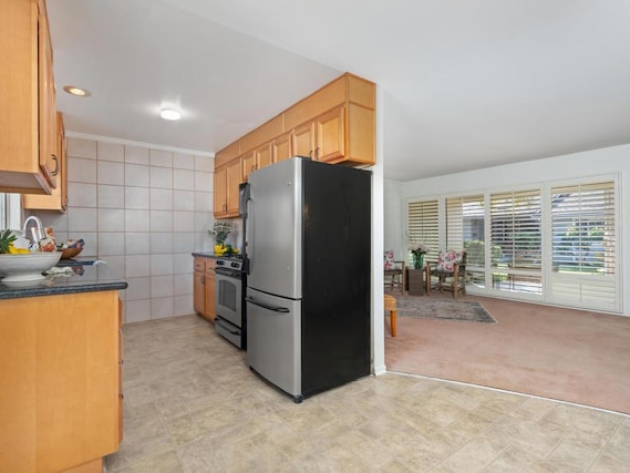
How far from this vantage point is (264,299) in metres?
2.41

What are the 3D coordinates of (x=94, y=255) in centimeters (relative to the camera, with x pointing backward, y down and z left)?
(-386, 23, 273)

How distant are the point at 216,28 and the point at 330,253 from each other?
62.5 inches

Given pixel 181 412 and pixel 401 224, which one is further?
pixel 401 224

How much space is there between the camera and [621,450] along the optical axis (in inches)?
67.6

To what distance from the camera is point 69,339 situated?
1.36 metres

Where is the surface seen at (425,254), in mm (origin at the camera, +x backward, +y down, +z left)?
(-6430, 356, -2210)

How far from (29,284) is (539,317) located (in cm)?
536

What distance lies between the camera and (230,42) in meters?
2.01

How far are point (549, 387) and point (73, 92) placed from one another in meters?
4.46

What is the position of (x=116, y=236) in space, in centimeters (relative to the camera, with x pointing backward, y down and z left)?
(-398, 0, 253)

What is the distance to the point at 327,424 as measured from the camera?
6.26 feet

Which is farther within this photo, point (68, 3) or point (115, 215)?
point (115, 215)

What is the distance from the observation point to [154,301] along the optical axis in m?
4.22

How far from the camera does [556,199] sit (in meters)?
4.94

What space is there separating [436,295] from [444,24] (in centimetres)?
483

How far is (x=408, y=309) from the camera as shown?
4.75m

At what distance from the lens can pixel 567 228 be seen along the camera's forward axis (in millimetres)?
4822

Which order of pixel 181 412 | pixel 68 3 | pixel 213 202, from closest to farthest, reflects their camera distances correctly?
pixel 68 3 < pixel 181 412 < pixel 213 202

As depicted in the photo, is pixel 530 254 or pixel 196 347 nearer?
pixel 196 347

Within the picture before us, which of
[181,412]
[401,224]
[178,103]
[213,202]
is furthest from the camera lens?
[401,224]

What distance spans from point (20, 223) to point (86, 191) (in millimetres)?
1160

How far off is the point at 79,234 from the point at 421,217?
19.7 ft
